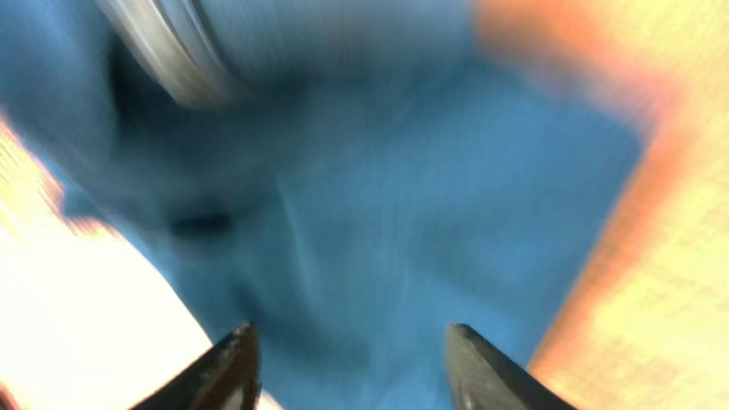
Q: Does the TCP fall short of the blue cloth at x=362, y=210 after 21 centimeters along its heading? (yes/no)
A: no
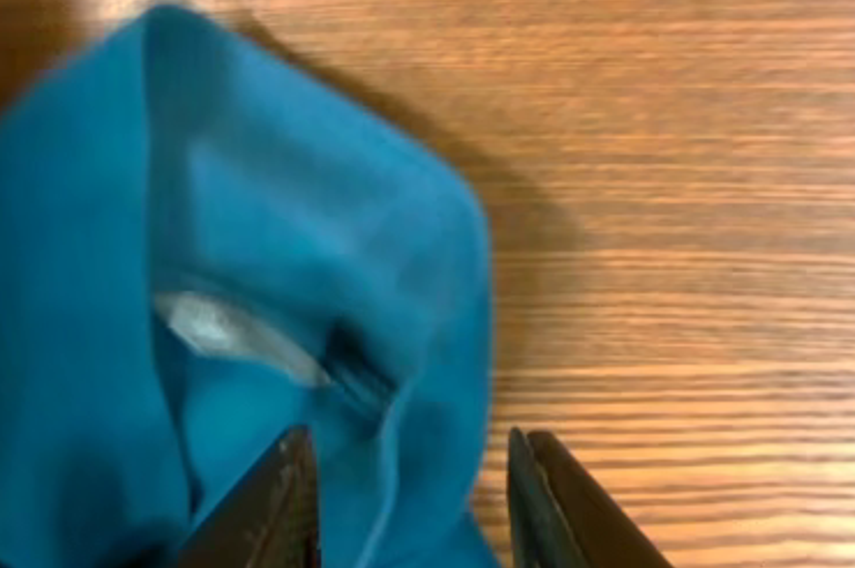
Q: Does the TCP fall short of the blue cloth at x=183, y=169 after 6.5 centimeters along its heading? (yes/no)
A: yes
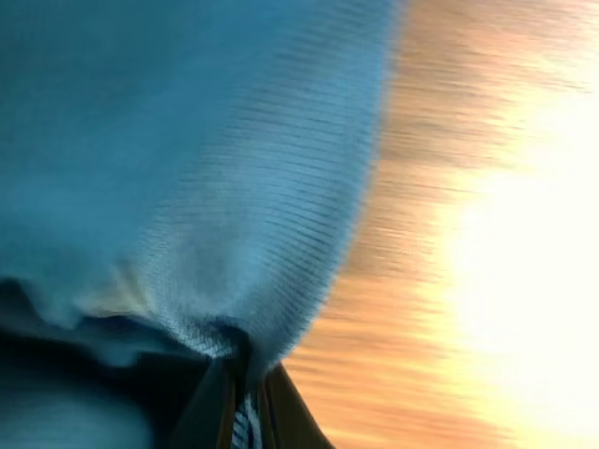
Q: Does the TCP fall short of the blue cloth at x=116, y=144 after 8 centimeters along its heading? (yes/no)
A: no
